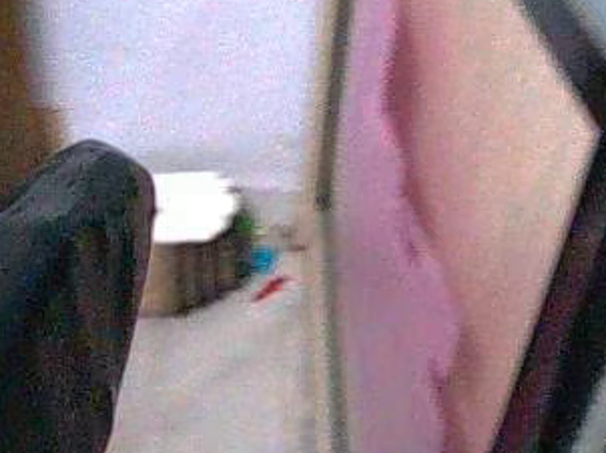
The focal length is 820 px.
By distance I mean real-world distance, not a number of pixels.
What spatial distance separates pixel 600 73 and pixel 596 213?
5.0 cm

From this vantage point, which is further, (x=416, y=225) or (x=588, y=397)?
(x=416, y=225)

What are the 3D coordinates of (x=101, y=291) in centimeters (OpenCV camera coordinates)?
(-1.9, 0.6, 8.1)

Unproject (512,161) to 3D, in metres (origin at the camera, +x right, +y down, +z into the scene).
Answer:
(0.091, -0.028, 0.346)

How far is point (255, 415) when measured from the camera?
1.01 m

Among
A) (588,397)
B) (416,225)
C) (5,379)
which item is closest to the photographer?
(5,379)

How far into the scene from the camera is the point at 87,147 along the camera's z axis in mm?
95

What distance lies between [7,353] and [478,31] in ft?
1.23

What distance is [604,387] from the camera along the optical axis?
0.28 meters

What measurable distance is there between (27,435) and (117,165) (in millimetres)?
34

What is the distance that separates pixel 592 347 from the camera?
27.7 cm

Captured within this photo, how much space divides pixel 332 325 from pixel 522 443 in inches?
28.04

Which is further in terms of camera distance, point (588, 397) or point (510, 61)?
point (510, 61)

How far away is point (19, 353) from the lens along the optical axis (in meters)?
0.06

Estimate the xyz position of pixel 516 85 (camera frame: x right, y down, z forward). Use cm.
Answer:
(9.3, -6.1, 34.3)

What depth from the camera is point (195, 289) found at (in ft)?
3.67

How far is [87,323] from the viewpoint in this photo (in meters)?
0.08

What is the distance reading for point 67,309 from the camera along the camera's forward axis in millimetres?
72

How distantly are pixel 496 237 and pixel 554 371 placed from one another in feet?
0.28

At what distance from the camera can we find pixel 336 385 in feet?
3.14

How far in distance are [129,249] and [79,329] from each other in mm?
16

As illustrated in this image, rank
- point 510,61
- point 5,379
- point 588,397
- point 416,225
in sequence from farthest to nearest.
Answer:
point 416,225 → point 510,61 → point 588,397 → point 5,379
